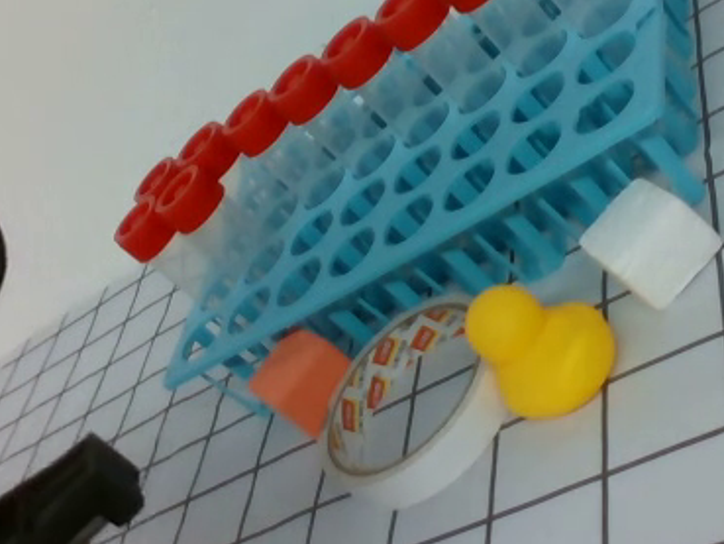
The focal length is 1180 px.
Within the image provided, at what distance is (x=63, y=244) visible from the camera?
0.783 m

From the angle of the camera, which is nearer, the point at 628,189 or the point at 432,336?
the point at 628,189

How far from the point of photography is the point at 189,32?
665 mm

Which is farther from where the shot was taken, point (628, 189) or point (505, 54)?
point (505, 54)

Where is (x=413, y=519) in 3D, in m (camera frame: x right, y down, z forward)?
(0.018, 0.087, 0.417)

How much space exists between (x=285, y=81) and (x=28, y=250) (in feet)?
1.149

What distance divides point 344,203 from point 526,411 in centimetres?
14.9

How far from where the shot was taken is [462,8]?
45.3cm

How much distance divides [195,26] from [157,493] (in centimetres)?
26.3

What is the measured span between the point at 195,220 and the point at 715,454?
9.83 inches

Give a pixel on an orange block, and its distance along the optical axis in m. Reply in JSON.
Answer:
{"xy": [299, 381], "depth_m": 0.472}

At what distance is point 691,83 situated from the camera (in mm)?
463

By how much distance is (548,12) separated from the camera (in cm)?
46.7

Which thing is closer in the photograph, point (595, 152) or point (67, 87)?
point (595, 152)

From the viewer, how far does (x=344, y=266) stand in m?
0.486

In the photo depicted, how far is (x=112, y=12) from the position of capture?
0.664 m

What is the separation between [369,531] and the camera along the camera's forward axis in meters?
0.430

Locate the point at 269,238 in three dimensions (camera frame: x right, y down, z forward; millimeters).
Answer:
(-41, -15, 528)
